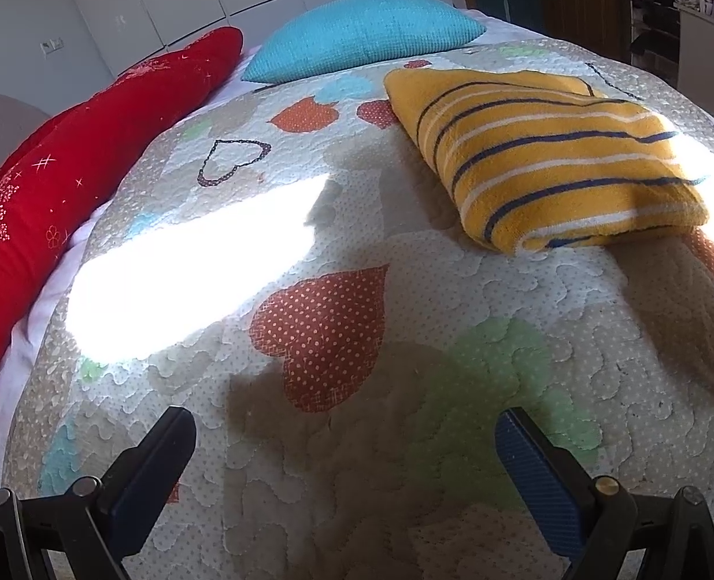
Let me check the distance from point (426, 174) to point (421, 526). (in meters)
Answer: 0.249
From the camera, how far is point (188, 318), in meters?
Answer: 0.241
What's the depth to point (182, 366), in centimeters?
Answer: 21.2
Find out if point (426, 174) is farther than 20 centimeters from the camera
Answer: Yep
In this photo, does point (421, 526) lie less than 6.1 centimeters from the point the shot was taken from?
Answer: Nope
